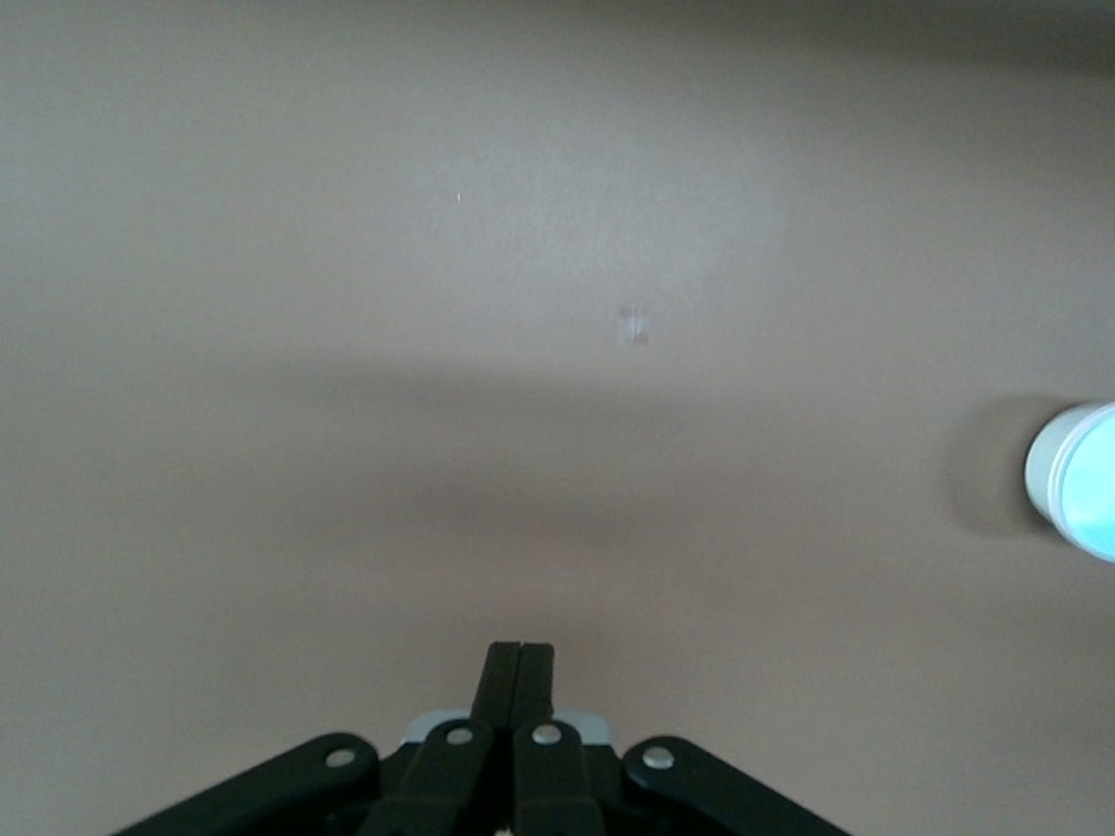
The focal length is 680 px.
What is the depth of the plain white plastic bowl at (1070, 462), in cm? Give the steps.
Actual span ≈ 10.0 cm
Edge pixels: (1070, 410), (1070, 542)
Apparent span = 542 - 410 = 132 px
Depth = focal length × actual span / apparent span = 680 × 10.0 / 132 = 51.5 cm
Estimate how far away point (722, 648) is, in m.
0.565
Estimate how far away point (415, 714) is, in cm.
57.7
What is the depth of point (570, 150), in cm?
48.9
